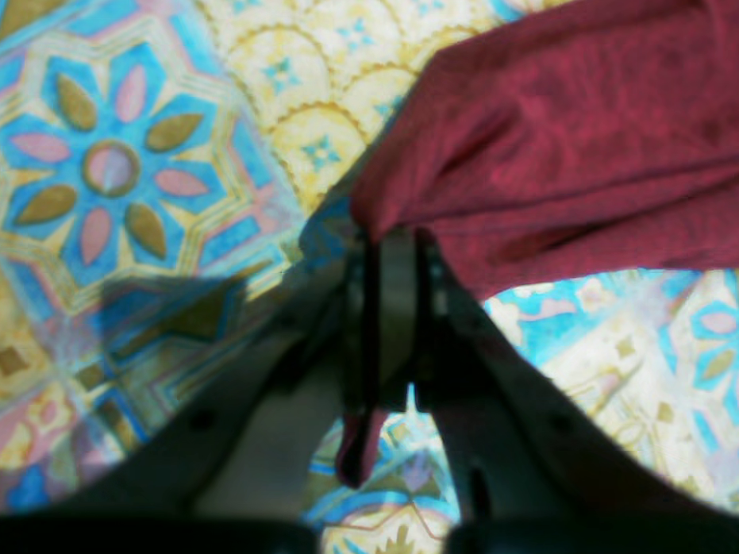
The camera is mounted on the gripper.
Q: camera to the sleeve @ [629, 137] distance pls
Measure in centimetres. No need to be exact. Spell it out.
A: Fifteen centimetres.
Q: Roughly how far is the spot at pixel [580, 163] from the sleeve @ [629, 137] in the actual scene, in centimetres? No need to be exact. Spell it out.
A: Two centimetres.
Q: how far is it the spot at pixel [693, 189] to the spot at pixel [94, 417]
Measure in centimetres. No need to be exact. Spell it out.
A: Twenty-two centimetres.
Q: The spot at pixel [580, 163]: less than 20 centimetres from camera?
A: Yes.
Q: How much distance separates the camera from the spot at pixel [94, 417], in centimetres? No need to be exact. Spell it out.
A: Fourteen centimetres.
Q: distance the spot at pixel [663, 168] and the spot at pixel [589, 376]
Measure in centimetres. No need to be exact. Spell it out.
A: Eight centimetres.
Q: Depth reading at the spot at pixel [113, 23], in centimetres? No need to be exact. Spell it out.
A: Fourteen centimetres.
